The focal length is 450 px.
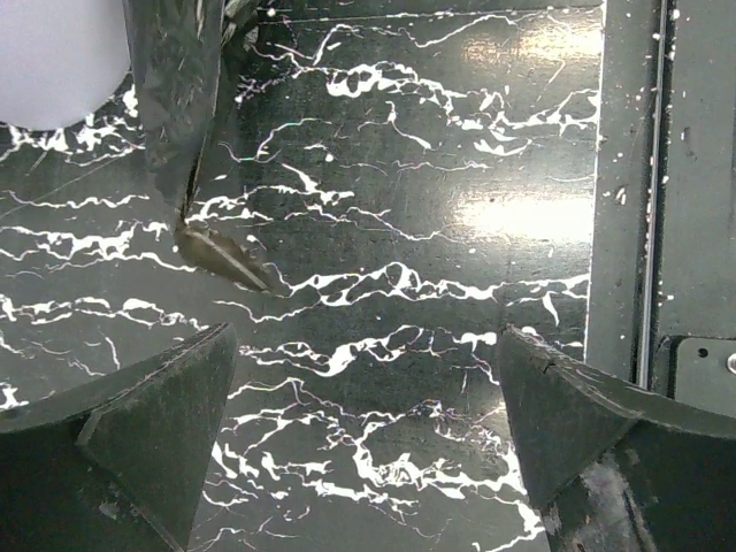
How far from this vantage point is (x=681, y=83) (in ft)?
0.990

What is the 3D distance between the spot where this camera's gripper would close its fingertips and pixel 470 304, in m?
0.194

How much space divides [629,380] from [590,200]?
128 millimetres

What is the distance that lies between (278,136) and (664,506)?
35.6 cm

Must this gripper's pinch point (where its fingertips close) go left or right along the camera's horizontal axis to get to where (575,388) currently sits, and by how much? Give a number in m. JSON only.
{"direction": "right", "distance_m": 0.045}

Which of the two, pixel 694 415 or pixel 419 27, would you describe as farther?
pixel 419 27

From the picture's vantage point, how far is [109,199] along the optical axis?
0.398 m

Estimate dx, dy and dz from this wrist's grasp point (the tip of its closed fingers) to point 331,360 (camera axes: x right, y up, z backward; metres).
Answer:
(-0.027, -0.043, -0.199)

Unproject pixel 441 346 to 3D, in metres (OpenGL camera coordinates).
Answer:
(0.053, -0.049, -0.331)

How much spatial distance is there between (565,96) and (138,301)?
379mm

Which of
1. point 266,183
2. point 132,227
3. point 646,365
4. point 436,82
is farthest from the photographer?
point 132,227

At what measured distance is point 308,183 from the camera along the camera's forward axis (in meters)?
0.358

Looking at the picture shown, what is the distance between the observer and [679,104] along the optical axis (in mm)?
302

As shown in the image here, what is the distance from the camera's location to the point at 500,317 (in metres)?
0.323

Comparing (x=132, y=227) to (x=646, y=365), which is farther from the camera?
(x=132, y=227)

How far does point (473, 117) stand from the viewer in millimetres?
332

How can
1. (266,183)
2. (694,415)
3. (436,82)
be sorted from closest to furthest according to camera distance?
(694,415) < (436,82) < (266,183)

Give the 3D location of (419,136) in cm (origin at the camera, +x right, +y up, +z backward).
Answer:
(3.8, 10.9, -34.0)

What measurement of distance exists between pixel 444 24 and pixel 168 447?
1.144 feet

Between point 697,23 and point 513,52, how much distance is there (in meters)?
0.119

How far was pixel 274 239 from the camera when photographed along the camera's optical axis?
0.362m

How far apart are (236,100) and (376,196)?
148 millimetres

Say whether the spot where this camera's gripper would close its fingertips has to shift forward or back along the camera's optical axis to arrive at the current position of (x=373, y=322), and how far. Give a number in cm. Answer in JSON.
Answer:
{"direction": "forward", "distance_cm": 19.3}

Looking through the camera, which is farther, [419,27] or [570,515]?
[419,27]

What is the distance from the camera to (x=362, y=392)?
1.122 ft

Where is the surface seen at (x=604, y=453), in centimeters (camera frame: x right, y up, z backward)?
(4.3, -3.2, -8.1)

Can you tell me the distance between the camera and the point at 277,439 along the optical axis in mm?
355
